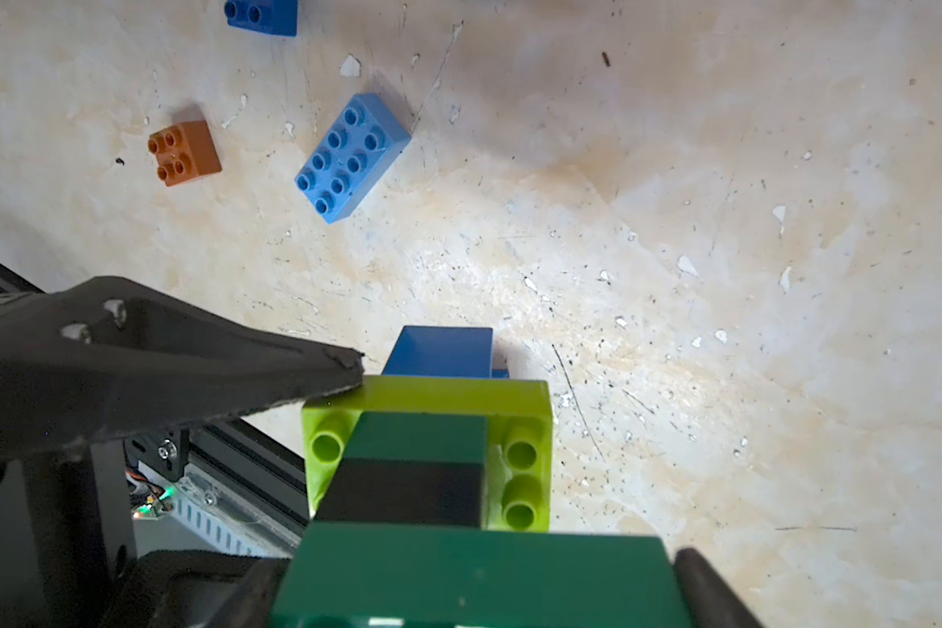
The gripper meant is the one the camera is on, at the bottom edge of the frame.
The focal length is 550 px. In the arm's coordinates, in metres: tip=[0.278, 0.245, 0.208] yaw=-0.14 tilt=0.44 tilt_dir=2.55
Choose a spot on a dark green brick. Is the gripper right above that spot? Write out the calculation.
Dark green brick: pixel (471, 578)
Going straight down, the gripper lands at: (475, 587)
Error right in the image ≈ 0.001 m
Error up in the image ≈ 0.007 m
Image right, in the arm's axes = (cos(yaw), sin(yaw)) = (cos(-0.14), sin(-0.14)) = (0.990, -0.140)
Image up, in the arm's axes = (-sin(yaw), cos(yaw)) = (0.140, 0.990)
Move = error right · image right + error up · image up = 0.001 · (0.990, -0.140) + 0.007 · (0.140, 0.990) = (0.002, 0.007) m
Target = tip + move = (0.278, 0.245) + (0.002, 0.007) = (0.280, 0.252) m
Distance to move = √(0.002² + 0.007²) = 0.007 m
Lined up (within 0.02 m)? 0.007 < 0.02, so yes
